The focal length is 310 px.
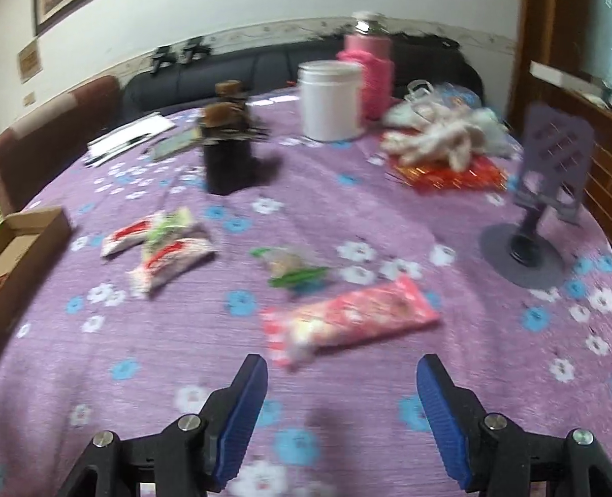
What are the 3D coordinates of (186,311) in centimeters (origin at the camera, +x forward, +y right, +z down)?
(20.3, -8.4, 4.2)

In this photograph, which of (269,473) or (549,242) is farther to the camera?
(549,242)

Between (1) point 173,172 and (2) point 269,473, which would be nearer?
(2) point 269,473

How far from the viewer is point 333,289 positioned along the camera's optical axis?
0.206 metres

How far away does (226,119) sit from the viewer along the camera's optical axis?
29.5 cm

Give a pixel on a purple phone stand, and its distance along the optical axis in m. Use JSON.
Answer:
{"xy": [534, 218], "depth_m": 0.205}

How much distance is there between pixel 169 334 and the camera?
18.9 centimetres

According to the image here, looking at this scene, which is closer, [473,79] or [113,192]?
[113,192]

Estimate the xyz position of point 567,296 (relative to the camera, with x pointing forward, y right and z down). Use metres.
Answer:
(0.175, 0.199, 0.032)

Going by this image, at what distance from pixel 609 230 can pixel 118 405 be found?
103.4 centimetres

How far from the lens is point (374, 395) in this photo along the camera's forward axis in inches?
5.76

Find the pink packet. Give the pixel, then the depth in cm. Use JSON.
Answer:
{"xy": [350, 322], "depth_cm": 16.6}

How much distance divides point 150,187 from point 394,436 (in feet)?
1.238

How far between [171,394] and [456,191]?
296mm

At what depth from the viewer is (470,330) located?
0.158 metres

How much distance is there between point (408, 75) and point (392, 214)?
50.64 inches

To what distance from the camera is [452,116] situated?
13.19 inches

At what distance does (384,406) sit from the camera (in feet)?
0.462

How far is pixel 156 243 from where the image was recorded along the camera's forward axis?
0.804ft
